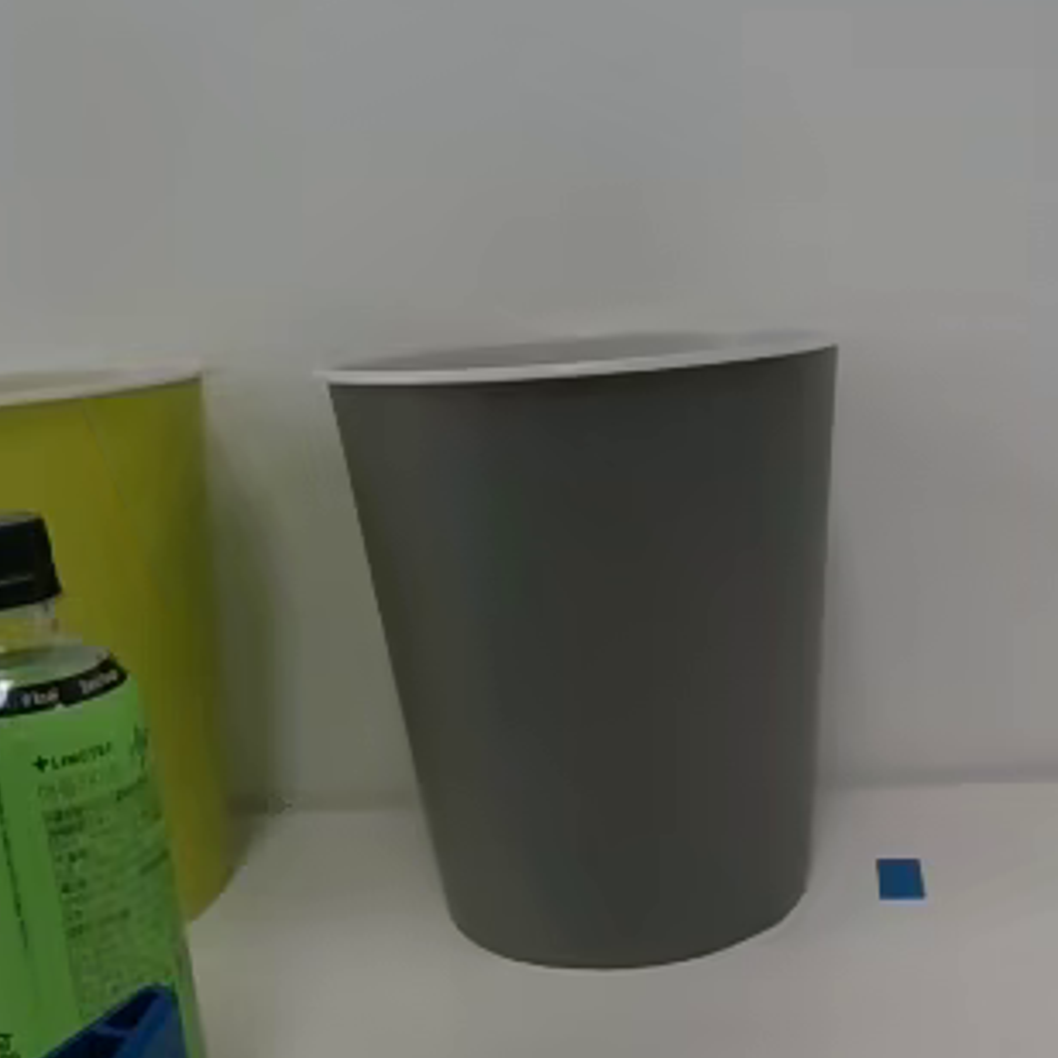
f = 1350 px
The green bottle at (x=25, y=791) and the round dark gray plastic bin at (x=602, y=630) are 193 mm apart.
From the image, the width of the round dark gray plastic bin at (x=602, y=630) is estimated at 164 mm.
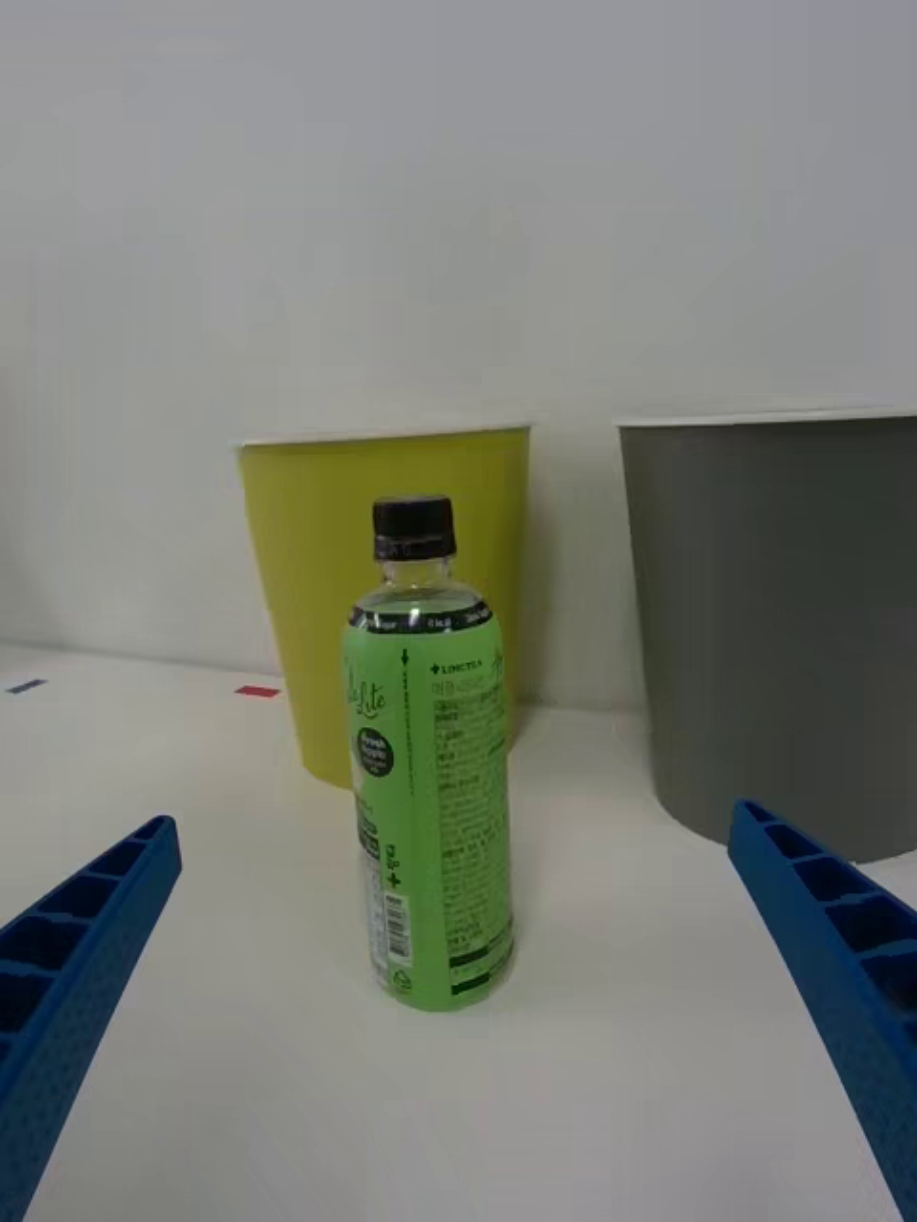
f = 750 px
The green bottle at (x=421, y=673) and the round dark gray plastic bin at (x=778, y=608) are 181 mm apart.
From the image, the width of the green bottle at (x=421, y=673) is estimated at 59 mm.
